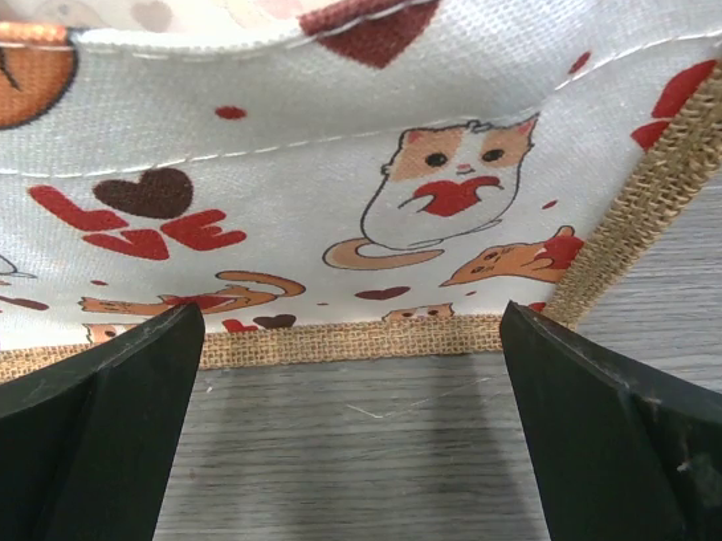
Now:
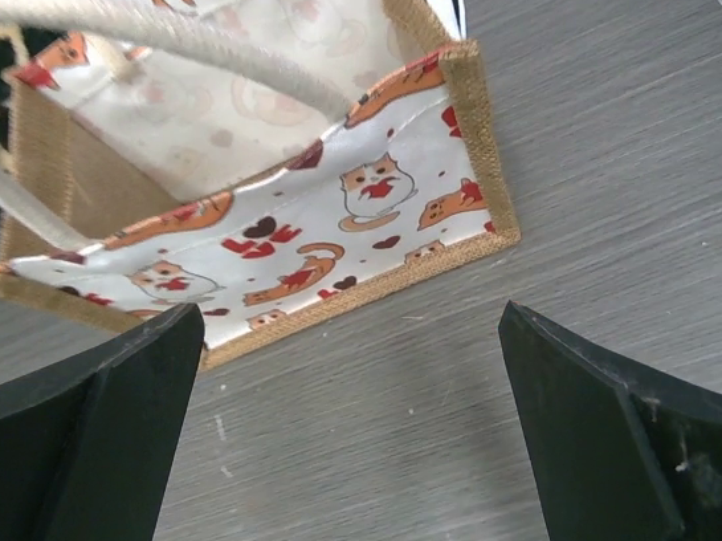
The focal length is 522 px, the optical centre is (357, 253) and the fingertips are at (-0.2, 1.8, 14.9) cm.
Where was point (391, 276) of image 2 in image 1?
[353, 333]
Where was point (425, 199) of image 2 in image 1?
[492, 240]
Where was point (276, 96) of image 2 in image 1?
out of view
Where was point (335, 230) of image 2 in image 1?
[314, 259]
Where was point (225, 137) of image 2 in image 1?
[159, 16]
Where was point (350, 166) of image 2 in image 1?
[446, 113]
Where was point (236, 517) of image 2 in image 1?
out of view
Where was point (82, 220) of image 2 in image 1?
out of view
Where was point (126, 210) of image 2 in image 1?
out of view
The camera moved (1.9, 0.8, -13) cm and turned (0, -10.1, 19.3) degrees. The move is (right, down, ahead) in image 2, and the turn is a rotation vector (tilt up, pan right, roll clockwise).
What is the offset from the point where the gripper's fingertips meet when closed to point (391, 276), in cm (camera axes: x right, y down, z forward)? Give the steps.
Match in image 1: (353, 333)
Lens distortion: small
With the camera's turn undone = (353, 333) rotated by (0, 10.1, -19.3) degrees = (472, 316)
Parallax in x = 472 - 391 = 81 px
Pixels from centre = 472 - 357 = 115 px
Depth = (focal length · move right - pixels from centre · move ahead) / parallax = (522 · 1.9 - 115 · (-13)) / 81 = (991.8 - (-1495)) / 81 = 2486.8 / 81 = 30.7 cm
Right of the camera = (x - centre x) · depth / focal length = (391 - 357) · 30.7 / 522 = 2.0 cm
Down from the camera = (y - centre y) · depth / focal length = (276 - 253) · 30.7 / 522 = 1.4 cm
From the fingertips = (right, down, depth) - fingertips = (2.0, 1.4, 30.7) - (-0.2, 1.8, 14.9) = (2.2, -0.4, 15.8) cm
Between the fingers? no
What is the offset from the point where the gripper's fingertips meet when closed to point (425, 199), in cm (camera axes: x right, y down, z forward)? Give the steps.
Match in image 1: (492, 240)
Lens distortion: small
With the camera's turn undone = (492, 240) rotated by (0, 10.1, -19.3) degrees = (581, 177)
Parallax in x = 581 - 425 = 156 px
Pixels from centre = 581 - 357 = 224 px
Depth = (focal length · move right - pixels from centre · move ahead) / parallax = (522 · 1.9 - 224 · (-13)) / 156 = (991.8 - (-2912)) / 156 = 3903.8 / 156 = 25.0 cm
Right of the camera = (x - centre x) · depth / focal length = (425 - 357) · 25.0 / 522 = 3.3 cm
Down from the camera = (y - centre y) · depth / focal length = (199 - 253) · 25.0 / 522 = -2.6 cm
From the fingertips = (right, down, depth) - fingertips = (3.3, -2.6, 25.0) - (-0.2, 1.8, 14.9) = (3.5, -4.4, 10.1) cm
Between the fingers? no
